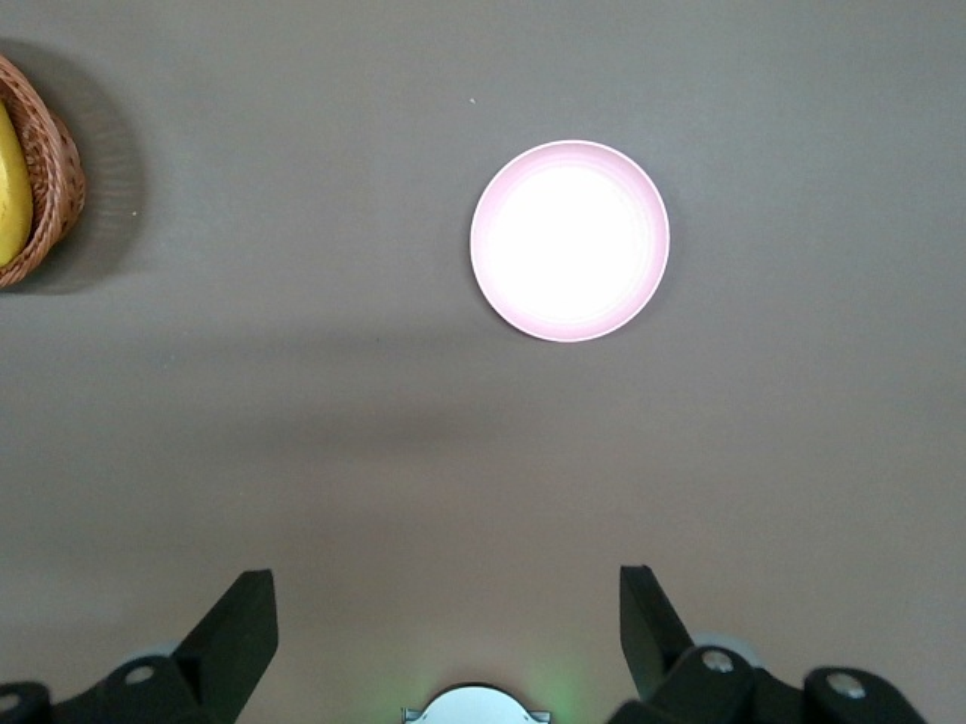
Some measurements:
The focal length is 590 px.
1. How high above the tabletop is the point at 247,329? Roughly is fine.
0 cm.
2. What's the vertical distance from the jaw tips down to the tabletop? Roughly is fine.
47 cm.
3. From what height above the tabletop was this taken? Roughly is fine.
62 cm.
